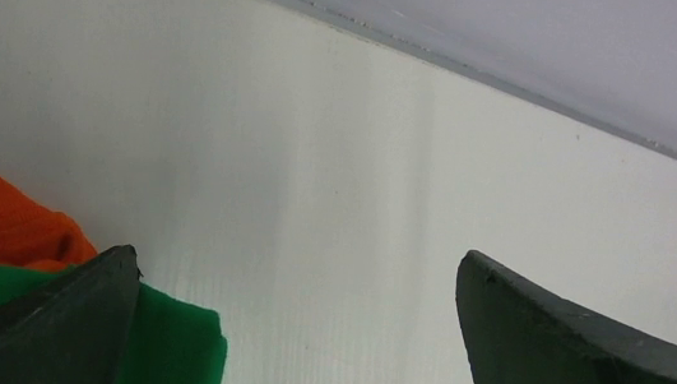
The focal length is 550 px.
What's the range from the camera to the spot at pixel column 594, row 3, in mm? The camera is separated from the spot at pixel column 594, row 3 by 229 millimeters.
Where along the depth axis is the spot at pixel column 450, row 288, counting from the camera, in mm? In this image, the depth of the spot at pixel column 450, row 288 is roughly 276 millimeters.
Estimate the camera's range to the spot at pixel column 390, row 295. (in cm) The distance between the lens and the spot at pixel column 390, row 295 is 24.8 centimeters.
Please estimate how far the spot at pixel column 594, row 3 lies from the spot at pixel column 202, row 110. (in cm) The spot at pixel column 594, row 3 and the spot at pixel column 202, row 110 are 16.2 centimeters apart.
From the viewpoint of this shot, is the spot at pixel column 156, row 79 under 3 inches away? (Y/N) N
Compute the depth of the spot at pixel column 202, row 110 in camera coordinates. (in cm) The range from the camera to the spot at pixel column 202, row 110 is 18.6 centimeters.
